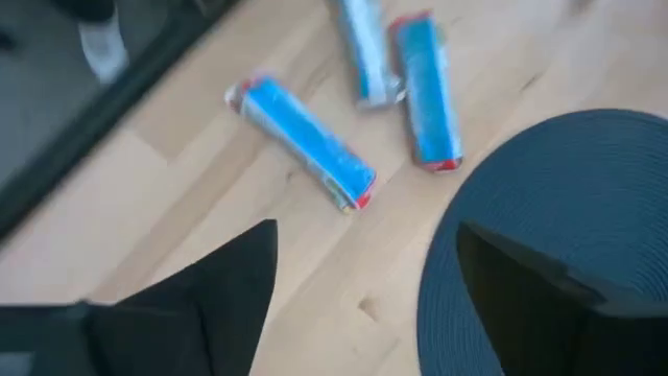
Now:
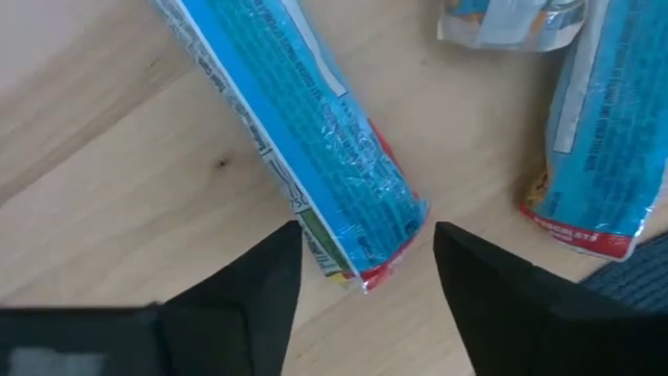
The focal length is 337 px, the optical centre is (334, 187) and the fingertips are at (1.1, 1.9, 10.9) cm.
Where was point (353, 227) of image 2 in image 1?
[348, 181]
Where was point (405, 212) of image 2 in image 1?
[366, 173]
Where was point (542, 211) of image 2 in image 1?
[422, 158]
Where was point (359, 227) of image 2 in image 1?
[350, 180]
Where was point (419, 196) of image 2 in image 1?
[370, 167]
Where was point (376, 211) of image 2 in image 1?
[355, 174]
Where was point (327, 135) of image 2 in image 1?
[328, 149]
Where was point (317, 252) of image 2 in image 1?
[335, 198]
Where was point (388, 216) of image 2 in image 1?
[360, 175]
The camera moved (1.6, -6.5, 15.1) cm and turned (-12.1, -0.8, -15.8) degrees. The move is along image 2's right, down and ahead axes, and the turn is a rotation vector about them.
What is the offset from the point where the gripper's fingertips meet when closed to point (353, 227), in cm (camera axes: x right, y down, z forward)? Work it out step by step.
In image 1: (348, 181)
Lens distortion: small
Without the rotation = (348, 181) rotated by (12.1, 0.8, 15.8) degrees = (364, 114)
Shift in y = 114 - 227 = -113 px
Pixels from centre = 114 - 187 = -73 px
Depth = (focal length × move down - pixels from centre × move ahead) / shift = (337 × (-6.5) - (-73) × 15.1) / (-113) = (-2190.5 - (-1102.3)) / (-113) = -1088.2 / (-113) = 9.6 cm
Right of the camera = (x - centre x) × depth / focal length = (353 - 334) × 9.6 / 337 = 0.5 cm
Down from the camera = (y - centre y) × depth / focal length = (227 - 187) × 9.6 / 337 = 1.1 cm
From the fingertips = (right, down, depth) - fingertips = (0.5, 1.1, 9.6) - (1.1, 1.9, 10.9) = (-0.6, -0.8, -1.3) cm
Would the fingertips close on that exact spot? maybe
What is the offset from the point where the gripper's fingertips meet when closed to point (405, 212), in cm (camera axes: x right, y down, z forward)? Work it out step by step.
In image 1: (366, 173)
Lens distortion: small
Without the rotation = (366, 173) rotated by (12.1, 0.8, 15.8) degrees = (384, 111)
Shift in y = 111 - 212 = -101 px
Pixels from centre = 111 - 187 = -76 px
Depth = (focal length × move down - pixels from centre × move ahead) / shift = (337 × (-6.5) - (-76) × 15.1) / (-101) = (-2190.5 - (-1147.6)) / (-101) = -1042.9 / (-101) = 10.3 cm
Right of the camera = (x - centre x) × depth / focal length = (405 - 334) × 10.3 / 337 = 2.2 cm
Down from the camera = (y - centre y) × depth / focal length = (212 - 187) × 10.3 / 337 = 0.8 cm
From the fingertips = (right, down, depth) - fingertips = (2.2, 0.8, 10.3) - (1.1, 1.9, 10.9) = (1.1, -1.1, -0.6) cm
Would the fingertips close on that exact spot? maybe
